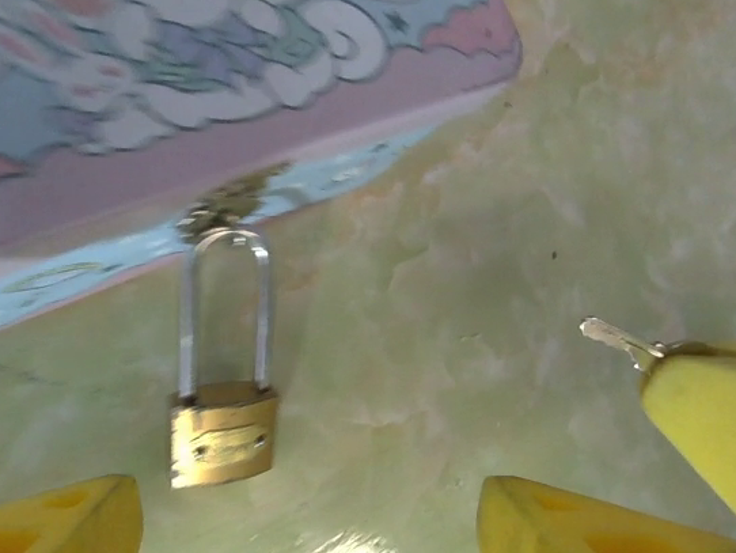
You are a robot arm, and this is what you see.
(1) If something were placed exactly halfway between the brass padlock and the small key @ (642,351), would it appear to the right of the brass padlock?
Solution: Yes
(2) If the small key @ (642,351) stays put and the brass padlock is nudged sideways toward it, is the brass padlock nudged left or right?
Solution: Right
